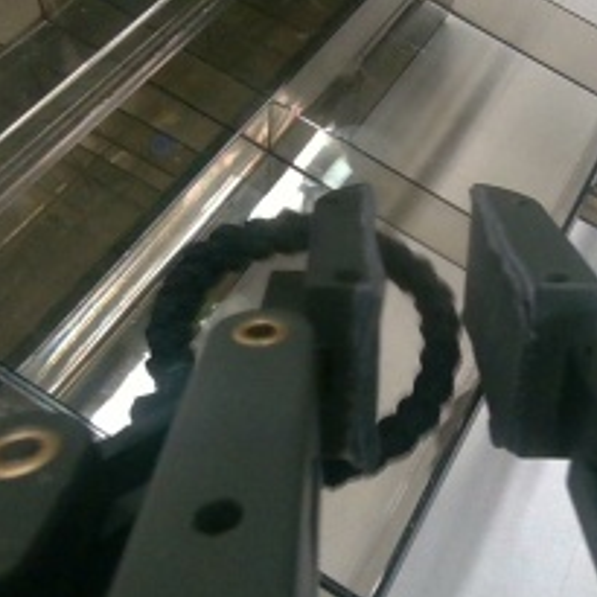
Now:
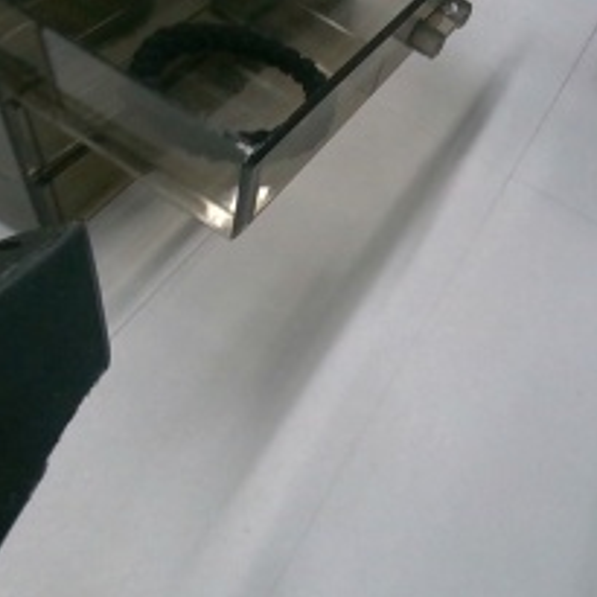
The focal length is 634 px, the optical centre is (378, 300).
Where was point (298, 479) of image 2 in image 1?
out of view
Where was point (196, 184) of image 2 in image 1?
hidden
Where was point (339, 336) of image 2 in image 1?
[460, 586]
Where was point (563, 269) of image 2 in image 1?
out of view
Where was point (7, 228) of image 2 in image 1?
hidden
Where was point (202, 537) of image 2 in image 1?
out of view
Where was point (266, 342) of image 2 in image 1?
out of view
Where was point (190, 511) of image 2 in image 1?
out of view
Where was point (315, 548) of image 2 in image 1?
out of view
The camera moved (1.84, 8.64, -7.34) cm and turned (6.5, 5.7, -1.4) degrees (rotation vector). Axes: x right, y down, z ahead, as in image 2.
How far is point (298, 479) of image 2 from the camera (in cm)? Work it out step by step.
Match in image 1: out of view, so can't triangulate
Estimated depth ≈ 20.8 cm
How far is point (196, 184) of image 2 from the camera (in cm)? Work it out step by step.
Match in image 1: hidden, so can't triangulate
Estimated depth ≈ 16.5 cm
